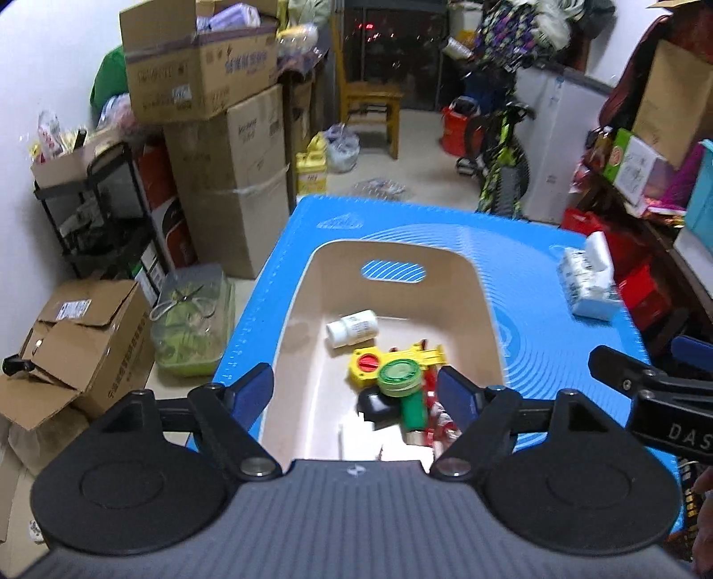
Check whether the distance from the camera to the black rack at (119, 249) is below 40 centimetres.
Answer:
No
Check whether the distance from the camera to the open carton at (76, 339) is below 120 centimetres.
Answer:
Yes
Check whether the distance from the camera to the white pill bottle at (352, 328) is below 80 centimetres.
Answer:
Yes
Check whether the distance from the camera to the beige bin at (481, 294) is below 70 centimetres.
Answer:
Yes
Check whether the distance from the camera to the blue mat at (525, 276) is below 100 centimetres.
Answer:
Yes
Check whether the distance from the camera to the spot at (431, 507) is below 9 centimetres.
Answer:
Yes
